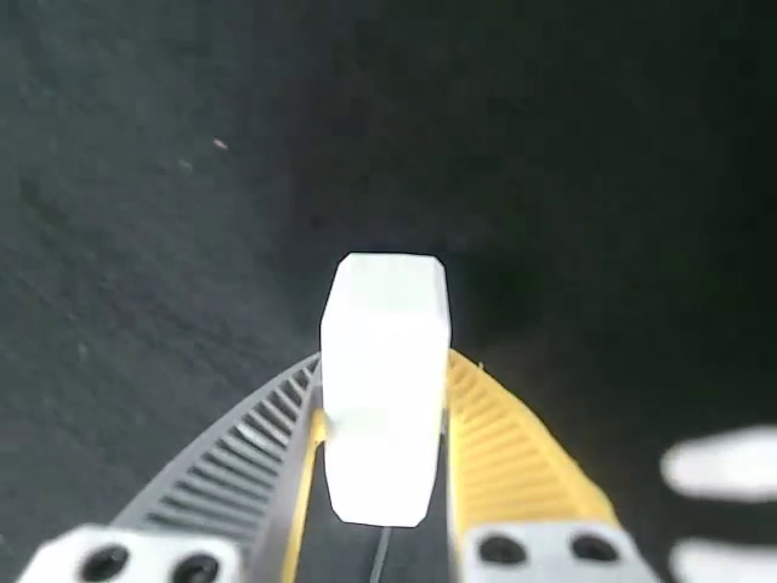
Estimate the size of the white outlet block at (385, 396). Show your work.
True size ≈ 6.0 cm
Endpoints: (385, 254), (385, 525)
Size in pixels = 525 - 254 = 271 px
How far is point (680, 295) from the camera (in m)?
0.120
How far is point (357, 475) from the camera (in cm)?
11.5
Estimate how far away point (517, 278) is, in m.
0.119
